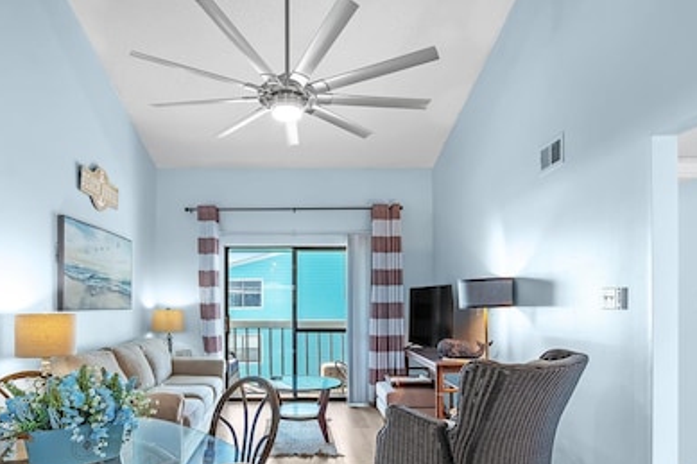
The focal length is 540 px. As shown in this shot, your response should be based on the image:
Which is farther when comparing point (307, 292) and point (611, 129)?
point (307, 292)

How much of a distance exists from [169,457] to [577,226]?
9.02 ft

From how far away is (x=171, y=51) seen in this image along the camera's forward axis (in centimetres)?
454

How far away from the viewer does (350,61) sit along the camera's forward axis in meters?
4.82

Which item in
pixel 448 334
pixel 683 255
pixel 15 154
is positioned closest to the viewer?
pixel 15 154

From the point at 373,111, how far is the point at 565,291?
283 centimetres

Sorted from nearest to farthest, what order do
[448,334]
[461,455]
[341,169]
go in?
[461,455] < [448,334] < [341,169]

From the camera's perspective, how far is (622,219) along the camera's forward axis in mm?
3031

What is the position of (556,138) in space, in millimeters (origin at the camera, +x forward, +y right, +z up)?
(3775, 1344, 600)

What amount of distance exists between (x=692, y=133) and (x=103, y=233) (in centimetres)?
415

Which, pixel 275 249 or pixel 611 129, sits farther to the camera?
pixel 275 249

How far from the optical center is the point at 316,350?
22.5 ft

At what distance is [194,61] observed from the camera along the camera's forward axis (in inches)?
183

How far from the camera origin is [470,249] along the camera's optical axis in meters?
5.48

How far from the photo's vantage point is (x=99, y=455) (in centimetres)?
165

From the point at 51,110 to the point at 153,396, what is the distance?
2176 millimetres

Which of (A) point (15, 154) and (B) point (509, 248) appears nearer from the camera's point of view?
(A) point (15, 154)

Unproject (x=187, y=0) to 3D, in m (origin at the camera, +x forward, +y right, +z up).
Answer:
(4.12, -1.24, 1.75)

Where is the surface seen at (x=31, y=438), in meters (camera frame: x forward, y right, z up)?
(1.54, -0.98, -0.64)

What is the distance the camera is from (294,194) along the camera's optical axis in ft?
21.6

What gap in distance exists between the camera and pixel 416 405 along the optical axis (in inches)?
183

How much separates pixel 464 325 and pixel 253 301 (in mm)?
2884

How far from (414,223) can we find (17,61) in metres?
4.63
